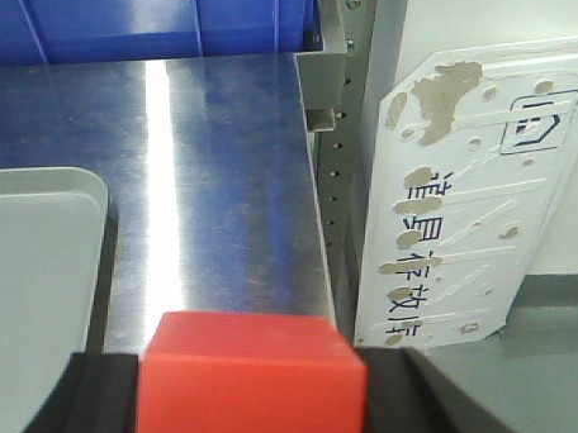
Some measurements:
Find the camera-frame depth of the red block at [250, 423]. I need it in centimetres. 9
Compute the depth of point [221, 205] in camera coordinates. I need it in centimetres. 41
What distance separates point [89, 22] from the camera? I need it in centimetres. 51
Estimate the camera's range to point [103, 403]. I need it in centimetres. 9
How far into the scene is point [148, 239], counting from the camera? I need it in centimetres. 39
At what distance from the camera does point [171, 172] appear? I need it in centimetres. 43
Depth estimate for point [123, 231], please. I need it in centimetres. 40
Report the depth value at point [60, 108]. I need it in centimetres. 48
